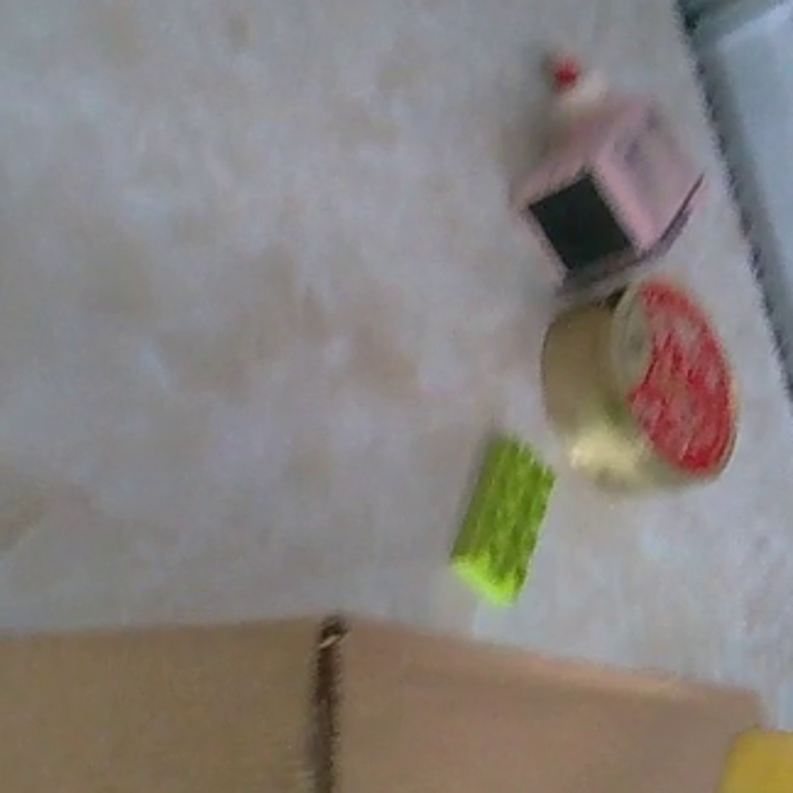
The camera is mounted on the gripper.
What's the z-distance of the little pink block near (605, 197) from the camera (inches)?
Seen from the camera, the little pink block near (605, 197) lies at a depth of 16 inches.
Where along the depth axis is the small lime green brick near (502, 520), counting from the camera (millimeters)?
The small lime green brick near (502, 520) has a depth from the camera of 387 millimeters.
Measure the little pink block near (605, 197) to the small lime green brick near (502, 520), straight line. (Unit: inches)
Measured point to point, the little pink block near (605, 197) and the small lime green brick near (502, 520) are 6 inches apart.
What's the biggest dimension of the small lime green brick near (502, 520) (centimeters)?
In real life, the small lime green brick near (502, 520) is about 7 centimeters long.
